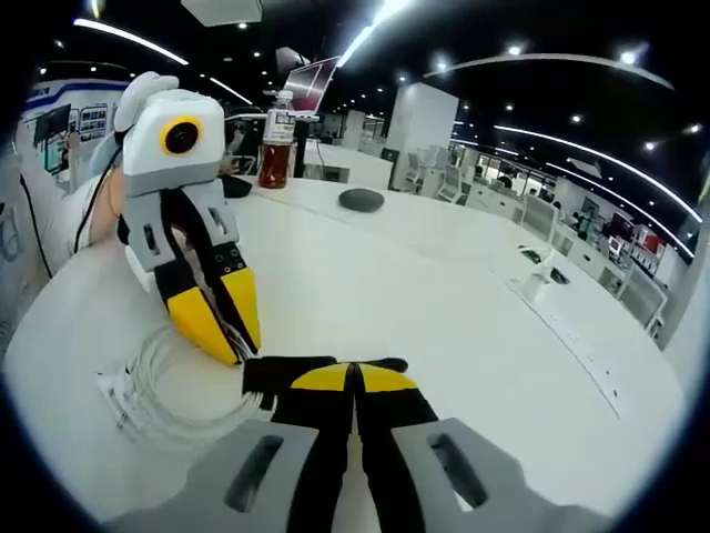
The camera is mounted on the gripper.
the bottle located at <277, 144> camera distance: 413 mm
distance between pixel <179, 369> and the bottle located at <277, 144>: 440 mm
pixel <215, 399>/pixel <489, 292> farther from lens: pixel <489, 292>
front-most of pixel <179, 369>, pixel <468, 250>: pixel <179, 369>
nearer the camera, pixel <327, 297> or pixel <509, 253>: pixel <327, 297>
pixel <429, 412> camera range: 66 mm
